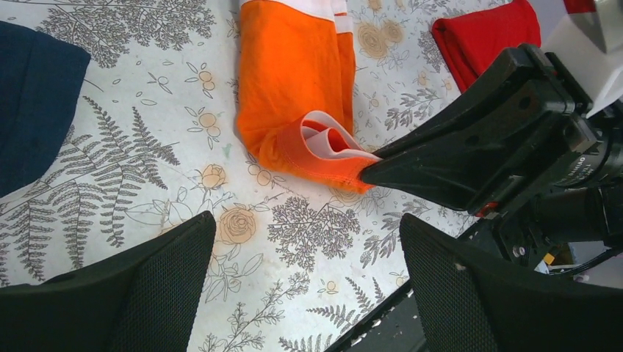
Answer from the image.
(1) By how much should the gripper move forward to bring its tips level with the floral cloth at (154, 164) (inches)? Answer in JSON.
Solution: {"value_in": 2.5}
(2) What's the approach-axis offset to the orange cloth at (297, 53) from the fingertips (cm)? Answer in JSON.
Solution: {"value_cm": 16.4}
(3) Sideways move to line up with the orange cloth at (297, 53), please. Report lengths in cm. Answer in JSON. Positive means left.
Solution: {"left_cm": 1.1}
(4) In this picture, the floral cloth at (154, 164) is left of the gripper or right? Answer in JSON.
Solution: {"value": "left"}
